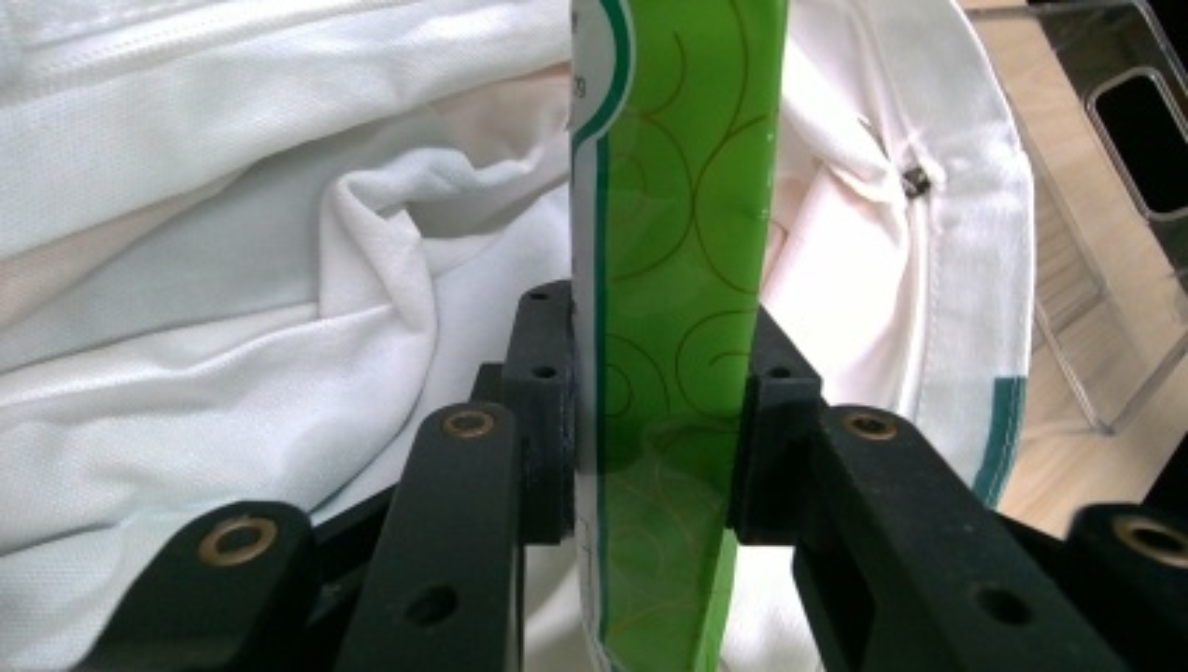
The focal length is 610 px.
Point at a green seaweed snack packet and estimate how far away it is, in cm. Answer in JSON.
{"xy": [673, 60], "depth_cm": 6.2}
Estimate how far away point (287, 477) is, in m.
0.14
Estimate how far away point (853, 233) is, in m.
0.19
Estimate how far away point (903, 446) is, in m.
0.07
